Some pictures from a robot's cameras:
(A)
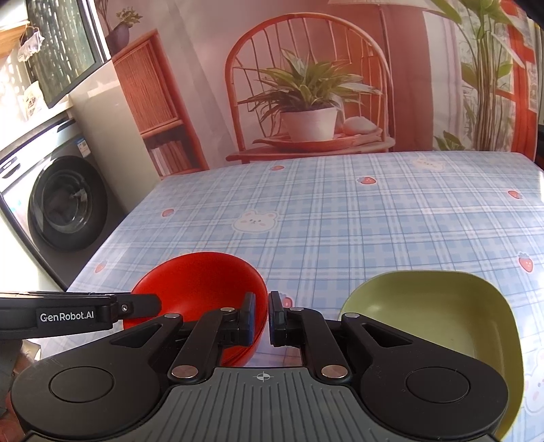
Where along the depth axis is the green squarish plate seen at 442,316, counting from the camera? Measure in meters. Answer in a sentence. The green squarish plate seen at 442,316 is at a depth of 0.165 m.
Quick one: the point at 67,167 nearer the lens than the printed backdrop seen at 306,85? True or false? False
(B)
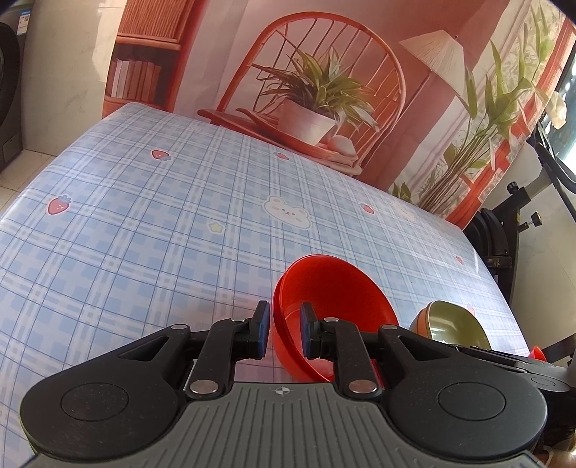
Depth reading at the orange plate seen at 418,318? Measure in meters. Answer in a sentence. In this image, the depth of the orange plate seen at 418,318 is roughly 0.266 m.
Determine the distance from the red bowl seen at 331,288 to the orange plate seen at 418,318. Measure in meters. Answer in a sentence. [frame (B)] As the crow flies, the red bowl seen at 331,288 to the orange plate seen at 418,318 is 0.125 m.
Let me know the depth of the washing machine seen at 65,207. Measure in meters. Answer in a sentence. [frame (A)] Looking through the camera, the washing machine seen at 65,207 is about 1.062 m away.
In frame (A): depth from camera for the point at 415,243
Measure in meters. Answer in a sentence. From where the picture was taken, the point at 415,243 is about 0.255 m away.
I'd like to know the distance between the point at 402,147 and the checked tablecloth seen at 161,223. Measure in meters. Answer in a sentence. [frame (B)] The real-world distance between the point at 402,147 and the checked tablecloth seen at 161,223 is approximately 0.682 m.
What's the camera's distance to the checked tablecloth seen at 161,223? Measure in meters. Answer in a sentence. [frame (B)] Looking through the camera, the checked tablecloth seen at 161,223 is about 0.253 m away.
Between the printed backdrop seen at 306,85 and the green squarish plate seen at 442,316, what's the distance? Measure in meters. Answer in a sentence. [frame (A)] A straight line from the printed backdrop seen at 306,85 to the green squarish plate seen at 442,316 would be 0.567 m long.
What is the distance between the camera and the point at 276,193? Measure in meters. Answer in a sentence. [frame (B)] The range from the camera to the point at 276,193 is 0.380 m.
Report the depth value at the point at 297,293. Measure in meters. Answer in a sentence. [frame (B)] The point at 297,293 has a depth from the camera of 0.212 m.
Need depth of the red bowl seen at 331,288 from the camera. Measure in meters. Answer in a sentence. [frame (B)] The distance from the camera to the red bowl seen at 331,288 is 0.225 m.
